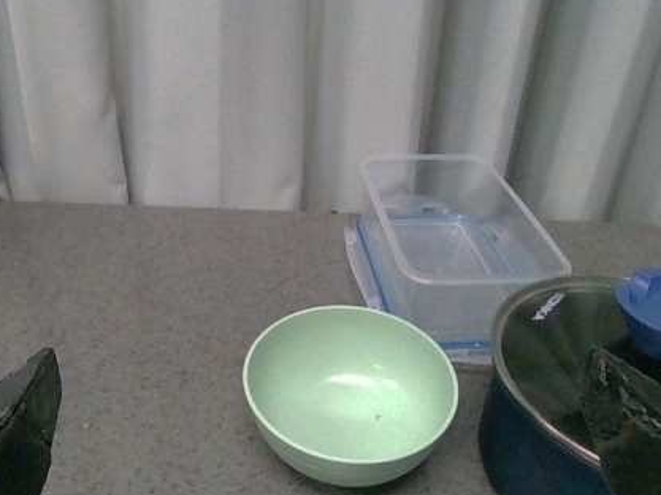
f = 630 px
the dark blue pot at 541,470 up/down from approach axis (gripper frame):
213 millimeters down
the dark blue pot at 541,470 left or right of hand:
right
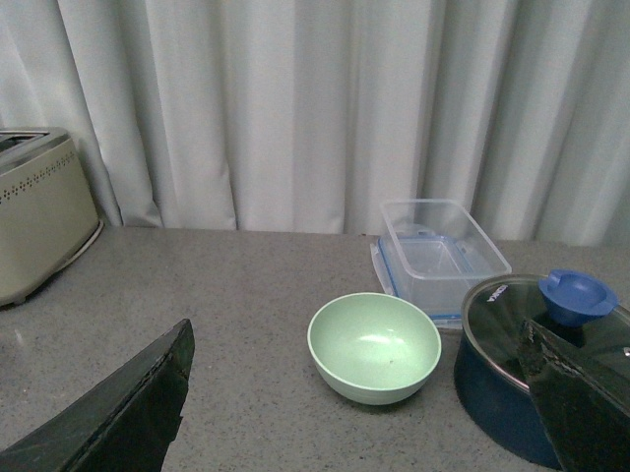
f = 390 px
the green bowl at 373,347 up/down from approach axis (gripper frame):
256 millimeters down
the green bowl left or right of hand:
right
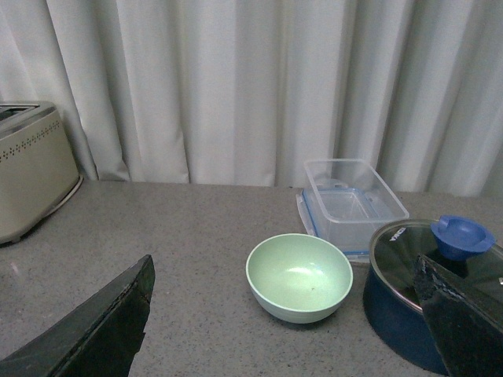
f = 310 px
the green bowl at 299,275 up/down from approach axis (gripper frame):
253 millimeters down
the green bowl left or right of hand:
right
